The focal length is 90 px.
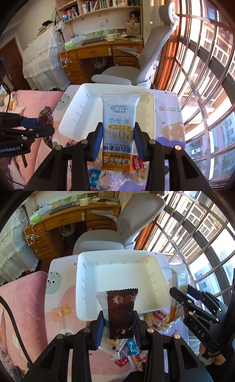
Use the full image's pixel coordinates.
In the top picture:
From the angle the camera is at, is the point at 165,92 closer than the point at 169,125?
No

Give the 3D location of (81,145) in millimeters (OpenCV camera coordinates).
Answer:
(-33, 41, 71)

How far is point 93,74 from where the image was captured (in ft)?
4.973

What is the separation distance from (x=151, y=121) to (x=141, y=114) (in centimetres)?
8.2

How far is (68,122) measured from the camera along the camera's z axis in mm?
304

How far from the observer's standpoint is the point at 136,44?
787 mm

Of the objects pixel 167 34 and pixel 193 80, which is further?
pixel 193 80

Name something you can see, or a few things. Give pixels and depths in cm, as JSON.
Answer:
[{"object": "oat bar", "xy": [119, 129], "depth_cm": 10.6}]

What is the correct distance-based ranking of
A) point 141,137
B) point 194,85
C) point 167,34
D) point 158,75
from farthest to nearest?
point 158,75, point 194,85, point 167,34, point 141,137

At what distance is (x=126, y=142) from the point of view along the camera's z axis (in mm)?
103

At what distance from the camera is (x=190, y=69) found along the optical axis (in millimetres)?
370

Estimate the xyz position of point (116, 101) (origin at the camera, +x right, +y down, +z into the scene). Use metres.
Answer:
(-0.002, 0.000, 0.113)

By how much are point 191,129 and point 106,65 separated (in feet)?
5.814

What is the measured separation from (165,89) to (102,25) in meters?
1.328

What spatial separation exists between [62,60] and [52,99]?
75.0cm

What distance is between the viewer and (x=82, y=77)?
130.5 centimetres

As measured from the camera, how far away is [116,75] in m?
0.854

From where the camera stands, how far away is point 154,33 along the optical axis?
472 millimetres
